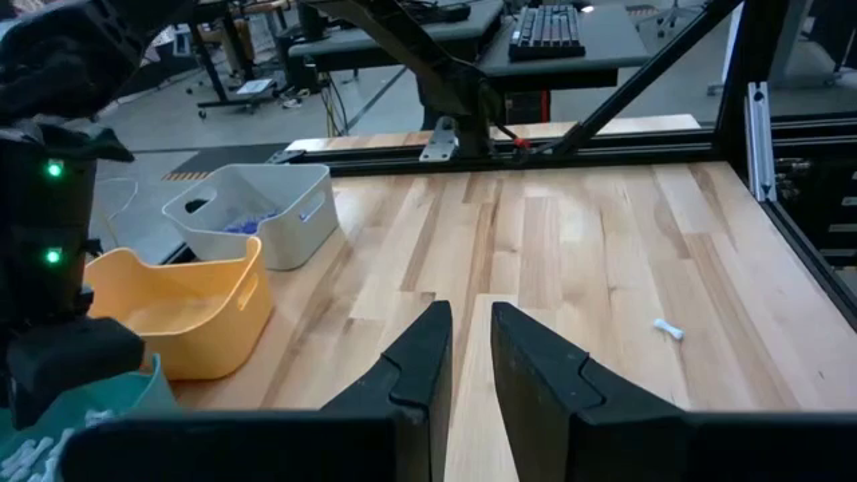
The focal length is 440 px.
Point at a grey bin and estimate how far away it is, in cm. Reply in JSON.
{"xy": [255, 208], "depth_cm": 66.7}
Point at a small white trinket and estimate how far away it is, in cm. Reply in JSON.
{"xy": [668, 328], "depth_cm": 38.1}
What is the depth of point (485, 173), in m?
0.677
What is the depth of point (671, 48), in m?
0.531
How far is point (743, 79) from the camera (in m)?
0.536
